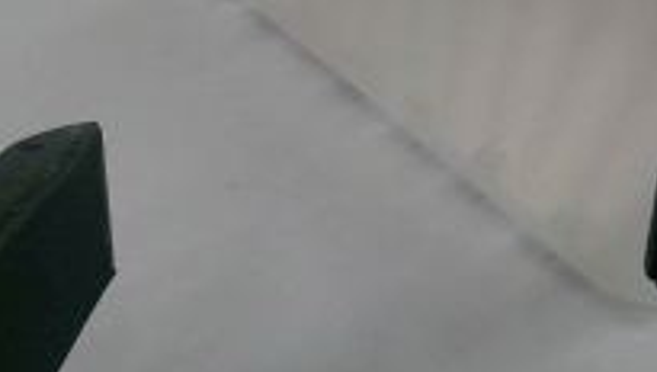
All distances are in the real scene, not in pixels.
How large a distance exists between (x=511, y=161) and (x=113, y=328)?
0.352 ft

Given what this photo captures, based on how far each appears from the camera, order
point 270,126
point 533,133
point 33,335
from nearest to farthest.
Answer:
1. point 33,335
2. point 533,133
3. point 270,126

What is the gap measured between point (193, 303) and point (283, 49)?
97 millimetres

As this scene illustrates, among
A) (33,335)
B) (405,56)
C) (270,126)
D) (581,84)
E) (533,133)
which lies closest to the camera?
(33,335)

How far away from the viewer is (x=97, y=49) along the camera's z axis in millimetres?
233

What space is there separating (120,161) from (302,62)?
0.069 m

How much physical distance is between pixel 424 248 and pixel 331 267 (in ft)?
0.085

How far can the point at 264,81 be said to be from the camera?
0.227 m

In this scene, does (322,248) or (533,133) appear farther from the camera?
(322,248)

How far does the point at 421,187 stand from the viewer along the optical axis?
0.667ft

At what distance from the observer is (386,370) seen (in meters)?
0.170

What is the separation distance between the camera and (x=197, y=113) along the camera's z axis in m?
0.217

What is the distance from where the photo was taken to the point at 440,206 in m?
0.200

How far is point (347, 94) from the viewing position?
224 millimetres

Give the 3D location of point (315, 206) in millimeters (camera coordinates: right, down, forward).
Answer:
(-4, 6, 198)

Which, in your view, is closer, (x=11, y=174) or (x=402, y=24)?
(x=11, y=174)

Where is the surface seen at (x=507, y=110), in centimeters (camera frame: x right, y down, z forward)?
(4.3, -1.8, 16.6)

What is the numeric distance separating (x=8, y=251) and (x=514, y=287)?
0.141m

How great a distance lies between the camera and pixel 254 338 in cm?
17.4

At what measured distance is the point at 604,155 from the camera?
0.150 metres

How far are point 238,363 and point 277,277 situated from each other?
0.025m

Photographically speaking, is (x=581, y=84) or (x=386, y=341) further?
(x=386, y=341)

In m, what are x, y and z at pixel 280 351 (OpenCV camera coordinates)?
(-0.012, 0.039, 0.172)
